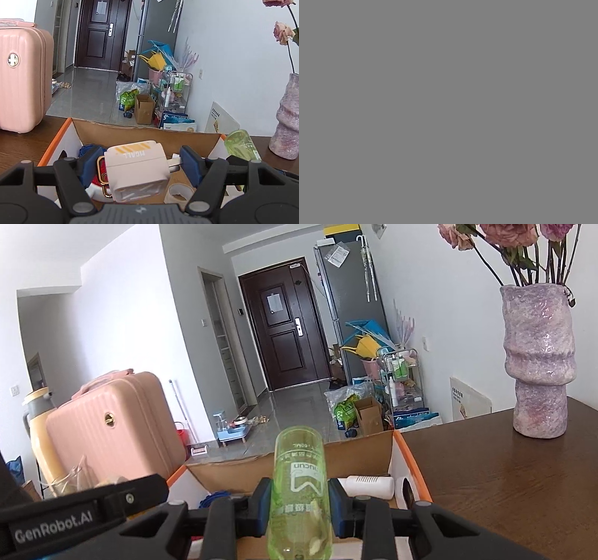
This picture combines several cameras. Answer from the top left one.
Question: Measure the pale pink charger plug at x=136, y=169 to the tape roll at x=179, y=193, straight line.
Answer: ~20.4 centimeters

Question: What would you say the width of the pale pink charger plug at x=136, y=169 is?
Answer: ~4.1 centimeters

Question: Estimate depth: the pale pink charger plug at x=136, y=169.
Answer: ~12.3 centimeters

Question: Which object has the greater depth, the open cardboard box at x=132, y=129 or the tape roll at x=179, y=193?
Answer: the open cardboard box

